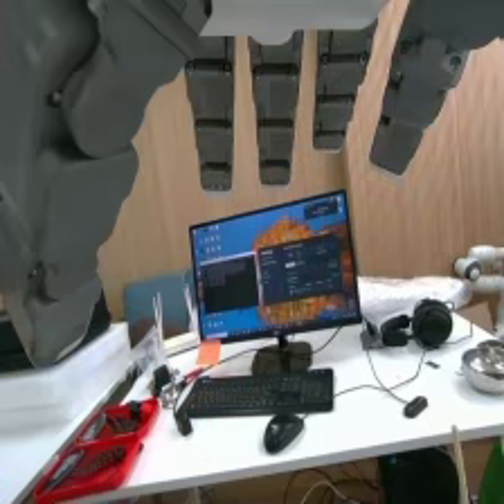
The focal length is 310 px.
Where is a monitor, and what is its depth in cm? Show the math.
Location: (280, 271)
Edge pixels: (196, 284), (354, 262)
Apparent span = sqrt((354 - 196)^2 + (284 - 262)^2) = 160 px
Physical span: about 54.0 cm
Depth = focal length * physical span / apparent span = 310 * 54.0 / 160 = 104.6 cm
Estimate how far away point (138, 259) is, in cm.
285.0
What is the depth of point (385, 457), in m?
1.000
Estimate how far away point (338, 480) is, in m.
1.590
